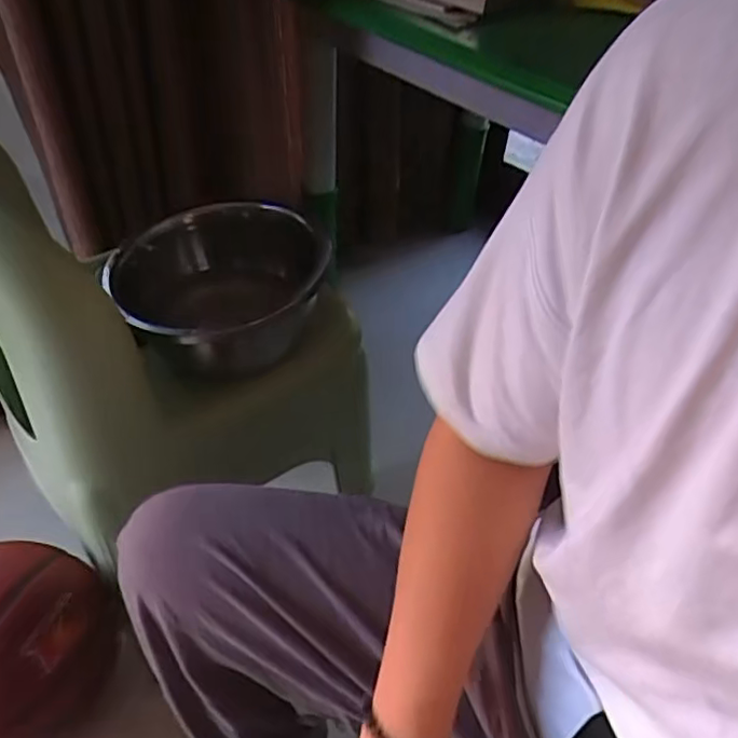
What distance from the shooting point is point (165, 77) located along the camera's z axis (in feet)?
3.270

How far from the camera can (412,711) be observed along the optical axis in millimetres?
372

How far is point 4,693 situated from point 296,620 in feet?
1.124

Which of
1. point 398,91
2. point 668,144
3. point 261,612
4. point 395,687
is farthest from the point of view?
point 398,91

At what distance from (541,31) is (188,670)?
78.1cm

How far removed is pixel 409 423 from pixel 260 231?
0.804m

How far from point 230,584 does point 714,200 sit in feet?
1.268

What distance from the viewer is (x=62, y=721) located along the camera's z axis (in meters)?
0.660

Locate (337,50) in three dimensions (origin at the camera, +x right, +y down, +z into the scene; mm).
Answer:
(-43, -428, 878)

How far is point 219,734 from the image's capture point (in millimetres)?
517

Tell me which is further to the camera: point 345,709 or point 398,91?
point 398,91

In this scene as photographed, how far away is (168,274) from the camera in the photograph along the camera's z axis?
745 millimetres

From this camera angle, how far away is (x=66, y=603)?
66.6cm

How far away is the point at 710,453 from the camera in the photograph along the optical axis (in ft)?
0.706

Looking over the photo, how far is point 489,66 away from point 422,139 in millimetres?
530

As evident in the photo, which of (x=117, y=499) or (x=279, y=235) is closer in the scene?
(x=117, y=499)

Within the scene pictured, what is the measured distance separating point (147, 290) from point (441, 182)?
34.64 inches

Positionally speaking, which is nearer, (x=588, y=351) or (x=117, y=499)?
(x=588, y=351)

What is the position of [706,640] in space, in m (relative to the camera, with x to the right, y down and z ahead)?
(0.126, 0.101, 0.244)

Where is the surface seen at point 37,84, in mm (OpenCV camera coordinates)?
(-353, -303, 696)

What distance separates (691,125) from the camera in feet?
0.647

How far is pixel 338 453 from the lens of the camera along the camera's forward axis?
863 mm

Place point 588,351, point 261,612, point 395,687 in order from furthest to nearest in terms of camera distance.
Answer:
point 261,612 → point 395,687 → point 588,351
